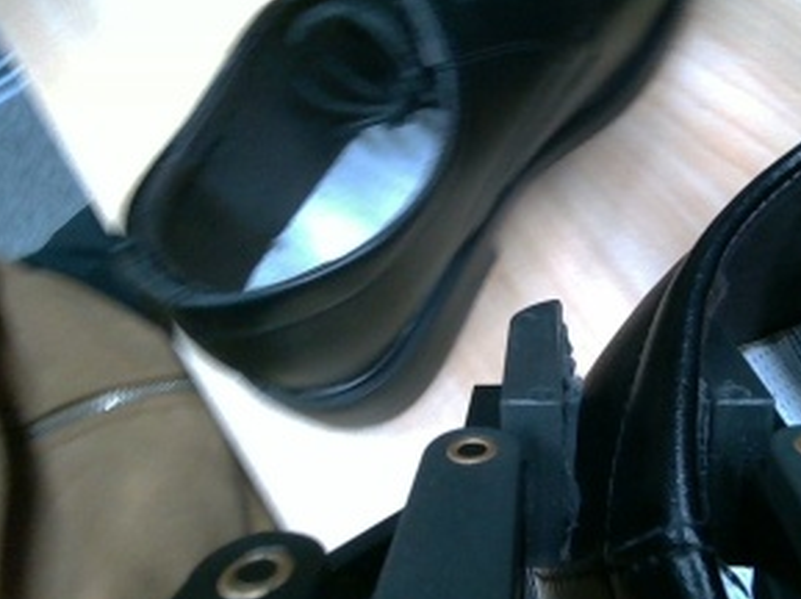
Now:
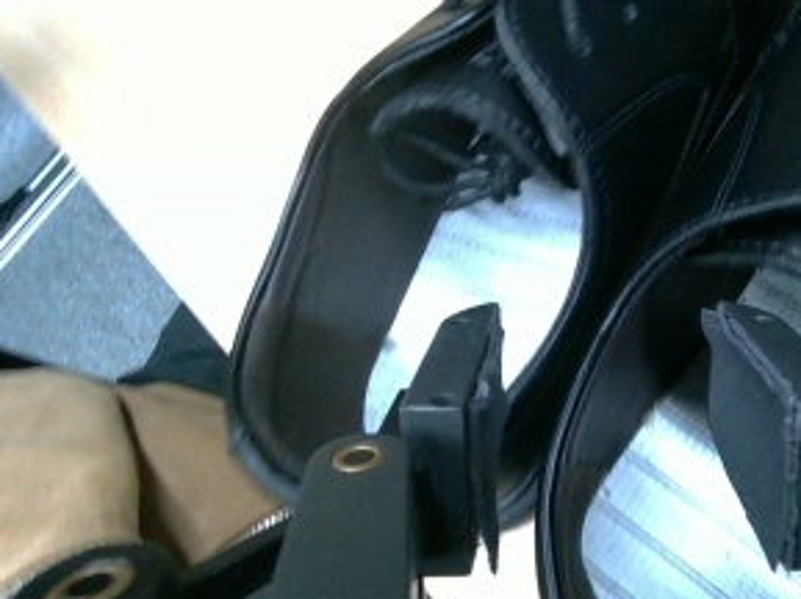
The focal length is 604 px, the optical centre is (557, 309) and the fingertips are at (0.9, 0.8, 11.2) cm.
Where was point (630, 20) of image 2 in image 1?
out of view
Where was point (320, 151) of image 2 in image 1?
[250, 45]
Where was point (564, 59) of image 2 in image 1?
out of view
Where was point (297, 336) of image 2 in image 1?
[195, 204]
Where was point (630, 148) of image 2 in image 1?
[490, 80]
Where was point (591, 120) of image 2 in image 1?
[465, 45]
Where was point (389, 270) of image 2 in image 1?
[290, 177]
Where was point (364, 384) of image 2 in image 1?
[248, 272]
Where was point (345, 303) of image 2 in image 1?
[245, 192]
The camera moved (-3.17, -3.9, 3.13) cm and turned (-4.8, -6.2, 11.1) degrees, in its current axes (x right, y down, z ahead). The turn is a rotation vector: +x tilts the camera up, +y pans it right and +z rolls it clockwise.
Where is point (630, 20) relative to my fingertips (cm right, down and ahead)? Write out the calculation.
In image 1: out of view, so can't triangulate
Depth ≈ 13.6 cm
Right of the camera = (x − centre x) × depth / focal length = (630 − 557) × 13.6 / 604 = 1.6 cm
Down from the camera = (y − centre y) × depth / focal length = (20 − 309) × 13.6 / 604 = -6.5 cm
Offset = (right, down, depth) − fingertips = (1.6, -6.5, 13.6) − (0.9, 0.8, 11.2) = (0.7, -7.3, 2.4) cm
Is that point where the fingertips would close? no
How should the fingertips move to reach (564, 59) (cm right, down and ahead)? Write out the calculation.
In image 1: out of view, so can't triangulate
Depth ≈ 12.7 cm
Right of the camera = (x − centre x) × depth / focal length = (564 − 557) × 12.7 / 604 = 0.1 cm
Down from the camera = (y − centre y) × depth / focal length = (59 − 309) × 12.7 / 604 = -5.3 cm
Offset = (right, down, depth) − fingertips = (0.1, -5.3, 12.7) − (0.9, 0.8, 11.2) = (-0.8, -6.1, 1.5) cm
Is that point where the fingertips would close? no
